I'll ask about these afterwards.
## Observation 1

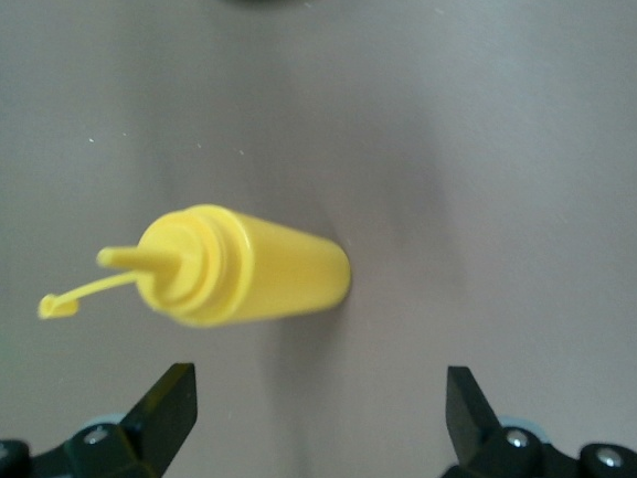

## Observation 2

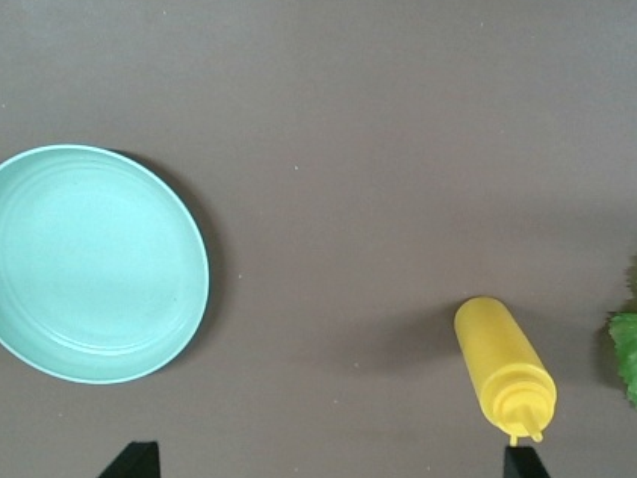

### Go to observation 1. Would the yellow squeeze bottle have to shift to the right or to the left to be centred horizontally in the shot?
right

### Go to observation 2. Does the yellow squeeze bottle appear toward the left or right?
right

